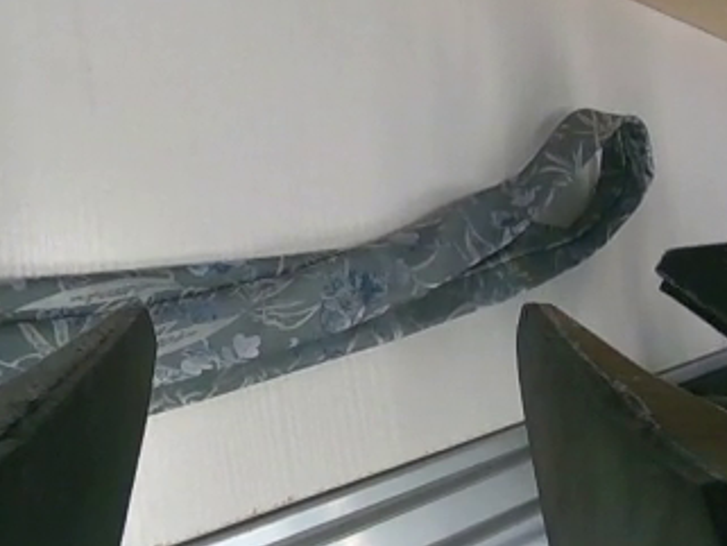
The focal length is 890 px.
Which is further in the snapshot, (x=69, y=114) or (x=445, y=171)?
(x=445, y=171)

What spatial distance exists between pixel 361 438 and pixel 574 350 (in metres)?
0.297

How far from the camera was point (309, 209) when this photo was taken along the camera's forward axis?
0.401m

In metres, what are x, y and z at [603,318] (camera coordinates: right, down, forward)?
(0.145, 0.027, 0.544)

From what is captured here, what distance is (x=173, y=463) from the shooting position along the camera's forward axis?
0.349 metres

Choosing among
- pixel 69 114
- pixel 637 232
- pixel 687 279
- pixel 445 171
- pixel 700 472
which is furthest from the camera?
pixel 637 232

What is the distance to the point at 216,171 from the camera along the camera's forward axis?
37.0 centimetres

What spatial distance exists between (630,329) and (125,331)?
0.475 meters

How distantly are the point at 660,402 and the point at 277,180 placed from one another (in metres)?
0.301

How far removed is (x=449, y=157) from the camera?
1.516 ft

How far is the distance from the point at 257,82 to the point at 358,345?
0.126m

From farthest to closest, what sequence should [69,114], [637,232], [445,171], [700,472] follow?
[637,232] → [445,171] → [69,114] → [700,472]

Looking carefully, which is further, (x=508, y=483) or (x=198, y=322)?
(x=508, y=483)

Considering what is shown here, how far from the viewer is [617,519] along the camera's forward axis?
0.345ft

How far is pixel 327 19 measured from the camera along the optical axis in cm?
41.2

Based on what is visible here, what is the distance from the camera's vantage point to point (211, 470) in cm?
36.0

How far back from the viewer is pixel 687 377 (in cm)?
59.5

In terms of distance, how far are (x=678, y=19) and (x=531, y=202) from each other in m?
0.230

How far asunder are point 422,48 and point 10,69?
21.5 centimetres

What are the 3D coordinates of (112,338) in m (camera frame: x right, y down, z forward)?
(-0.037, 0.009, 0.128)

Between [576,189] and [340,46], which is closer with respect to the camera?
[340,46]

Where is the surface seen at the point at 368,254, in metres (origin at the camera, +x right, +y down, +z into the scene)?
(0.001, -0.009, 0.410)

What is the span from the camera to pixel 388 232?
1.419 feet
